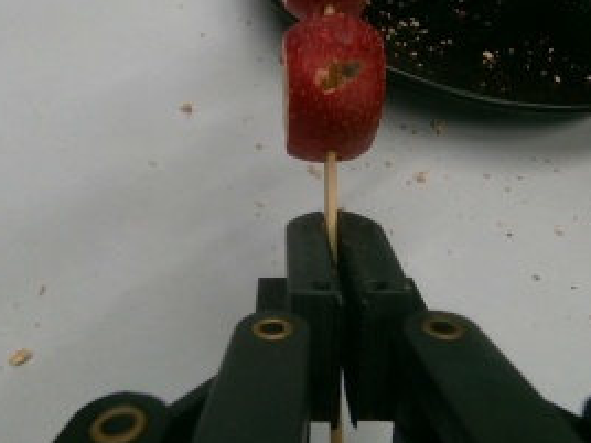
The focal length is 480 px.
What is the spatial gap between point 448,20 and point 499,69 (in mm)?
39

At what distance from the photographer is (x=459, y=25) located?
221 mm

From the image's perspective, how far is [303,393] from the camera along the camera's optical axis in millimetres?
58

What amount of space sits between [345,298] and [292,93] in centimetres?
4.0

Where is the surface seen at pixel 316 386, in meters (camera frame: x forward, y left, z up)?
(0.078, -0.003, -0.027)

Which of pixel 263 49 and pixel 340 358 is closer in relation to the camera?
pixel 340 358

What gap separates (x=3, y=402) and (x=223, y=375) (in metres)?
0.084

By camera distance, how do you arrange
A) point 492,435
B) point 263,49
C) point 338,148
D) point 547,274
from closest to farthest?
point 492,435, point 338,148, point 547,274, point 263,49

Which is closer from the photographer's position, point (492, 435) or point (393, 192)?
point (492, 435)

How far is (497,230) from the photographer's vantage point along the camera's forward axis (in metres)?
0.165

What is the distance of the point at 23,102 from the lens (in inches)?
6.73

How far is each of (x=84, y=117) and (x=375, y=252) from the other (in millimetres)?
130

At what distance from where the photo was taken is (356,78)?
0.090 m

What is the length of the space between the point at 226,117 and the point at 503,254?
0.109 meters

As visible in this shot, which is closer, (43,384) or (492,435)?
(492,435)

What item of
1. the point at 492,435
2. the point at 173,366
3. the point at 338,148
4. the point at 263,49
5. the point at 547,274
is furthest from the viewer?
the point at 263,49

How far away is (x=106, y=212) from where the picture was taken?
148 millimetres

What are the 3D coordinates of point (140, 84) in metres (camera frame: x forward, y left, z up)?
(0.184, 0.060, 0.053)

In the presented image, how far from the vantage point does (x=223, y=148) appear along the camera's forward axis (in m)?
0.170

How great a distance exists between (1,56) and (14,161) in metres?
0.058

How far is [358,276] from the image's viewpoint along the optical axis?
8.0 centimetres

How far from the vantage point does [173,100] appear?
0.181m

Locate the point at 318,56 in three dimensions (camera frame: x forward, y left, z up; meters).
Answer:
(0.090, -0.004, 0.031)
